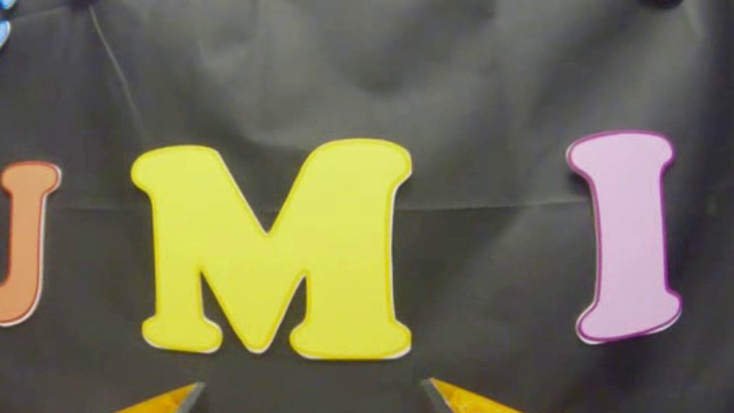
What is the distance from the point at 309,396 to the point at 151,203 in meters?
0.352

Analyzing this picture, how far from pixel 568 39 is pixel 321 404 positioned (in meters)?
0.657

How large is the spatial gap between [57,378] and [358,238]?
1.741 feet

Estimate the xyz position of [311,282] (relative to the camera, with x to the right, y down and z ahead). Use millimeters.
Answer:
(-66, 104, 507)

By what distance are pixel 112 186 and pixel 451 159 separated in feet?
1.458

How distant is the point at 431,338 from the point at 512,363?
4.57 inches

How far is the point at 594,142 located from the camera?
49.9cm

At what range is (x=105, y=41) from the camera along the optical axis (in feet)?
1.677

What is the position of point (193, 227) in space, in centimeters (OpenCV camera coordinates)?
(-21.4, 3.0, 50.1)

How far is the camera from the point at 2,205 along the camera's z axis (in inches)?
19.56

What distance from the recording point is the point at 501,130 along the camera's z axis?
52.0cm

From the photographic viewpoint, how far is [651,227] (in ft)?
1.569

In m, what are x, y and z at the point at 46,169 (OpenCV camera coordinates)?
(-0.469, -0.061, 0.504)

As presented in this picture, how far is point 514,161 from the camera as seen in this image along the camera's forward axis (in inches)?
20.29

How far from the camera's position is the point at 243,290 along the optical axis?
504 mm

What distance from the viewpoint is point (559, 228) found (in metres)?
0.500

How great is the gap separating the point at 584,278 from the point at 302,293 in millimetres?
355

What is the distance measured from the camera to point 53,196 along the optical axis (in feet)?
1.651
